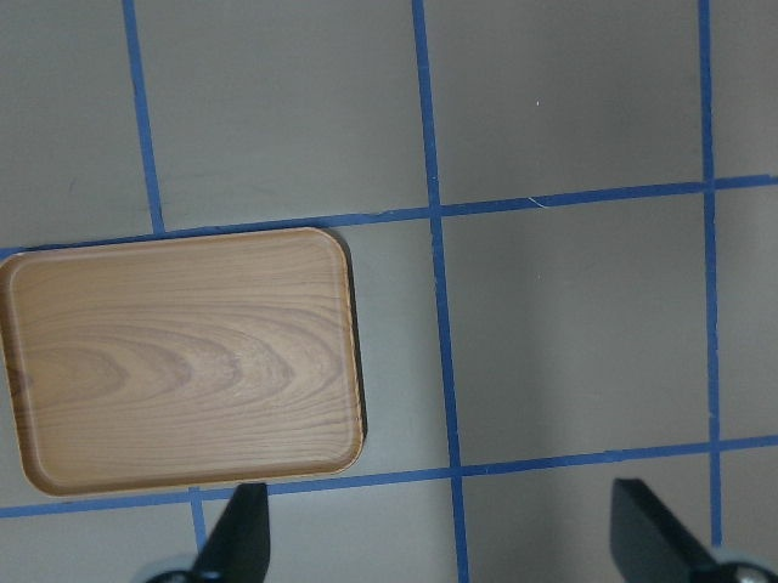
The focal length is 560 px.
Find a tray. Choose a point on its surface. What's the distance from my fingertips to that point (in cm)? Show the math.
Where the fingertips would meet: pixel (436, 495), depth: about 16.0 cm
Tray: pixel (176, 361), depth: about 50.9 cm
Forward = object depth - fingertip depth = 50.9 - 16.0 = 34.9 cm
Right of the fingertips: about -20.7 cm
Down from the fingertips: about 0.4 cm
Straight-line distance = sqrt(forward^2 + right^2 + down^2) = sqrt(34.9^2 + (-20.7)^2 + 0.4^2) = 40.6 cm
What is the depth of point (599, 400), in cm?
51.8
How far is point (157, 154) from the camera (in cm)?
48.8
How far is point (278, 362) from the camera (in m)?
0.510
